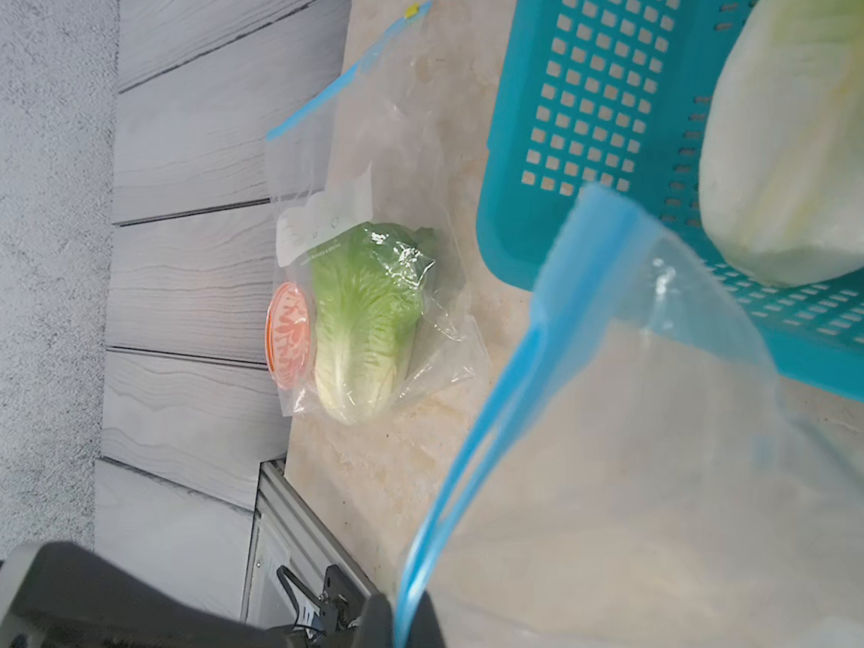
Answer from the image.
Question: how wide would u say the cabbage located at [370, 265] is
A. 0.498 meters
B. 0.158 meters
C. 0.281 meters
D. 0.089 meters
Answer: D

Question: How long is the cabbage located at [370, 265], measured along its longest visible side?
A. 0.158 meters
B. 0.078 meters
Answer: A

